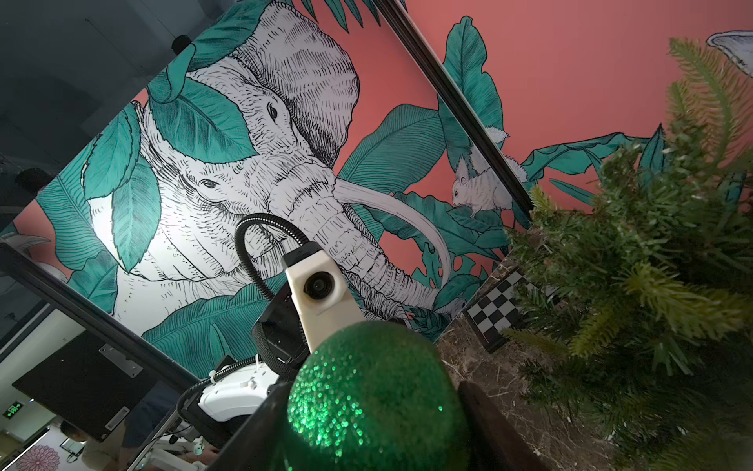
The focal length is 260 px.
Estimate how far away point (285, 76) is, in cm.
64.4
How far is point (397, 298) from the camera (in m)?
0.788
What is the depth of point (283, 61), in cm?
63.9
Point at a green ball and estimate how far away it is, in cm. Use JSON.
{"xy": [375, 409], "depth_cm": 6.9}
